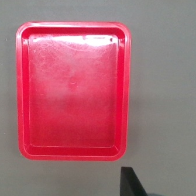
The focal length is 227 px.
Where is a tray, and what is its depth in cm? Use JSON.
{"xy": [73, 91], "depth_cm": 56.4}
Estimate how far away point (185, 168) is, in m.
0.585
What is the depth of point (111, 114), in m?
0.569
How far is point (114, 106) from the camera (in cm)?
56.6
